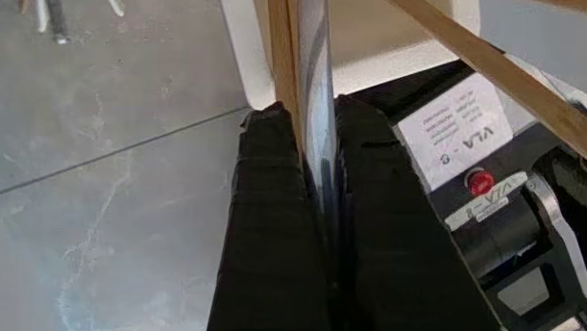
1. Distance of the spot at column 257, row 74 from the lens? No need to be exact. Say it as you would aloud.
nineteen centimetres
2. Guess how far the spot at column 15, row 63 is from the lens. No need to be exact. Say it as you would aloud.
seventy-three centimetres
3. what depth is the spot at column 70, row 260 at
No need to be exact. Say it as you would aloud.
eighty-nine centimetres
4. Work out how far the spot at column 135, row 69 is from the camera's viewpoint. No need to be exact. Say it as you would aloud.
seventy-eight centimetres
5. Which is the far one, the spot at column 500, row 132 or the spot at column 81, row 159?
the spot at column 81, row 159
6. Estimate the camera's range to the spot at column 97, row 261. No need to be exact. Say it as you would aloud.
ninety centimetres
